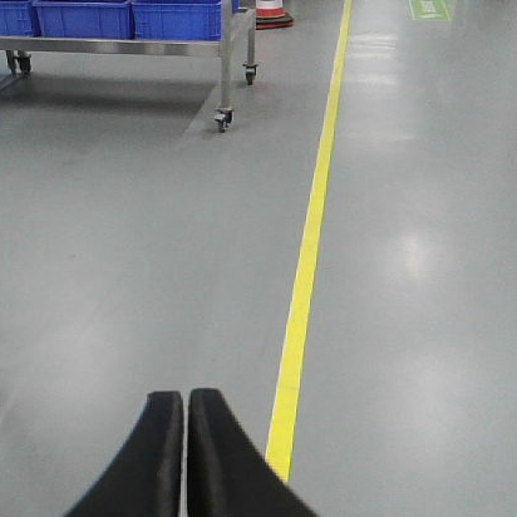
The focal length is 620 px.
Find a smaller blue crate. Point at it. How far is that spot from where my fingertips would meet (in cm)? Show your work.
Where the fingertips would meet: at (184, 435), depth ≈ 12.0 cm
Smaller blue crate: at (88, 21), depth ≈ 292.1 cm
Forward = object depth - fingertip depth = 292.1 - 12.0 = 280.1 cm
Right of the fingertips ≈ -44.6 cm
Down from the fingertips ≈ -124.5 cm
Total distance = √(forward² + right² + down²) = √(280.1² + (-44.6)² + (-124.5)²) = 309.8 cm
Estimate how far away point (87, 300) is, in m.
1.856
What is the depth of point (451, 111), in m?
3.076
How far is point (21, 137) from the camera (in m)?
2.979
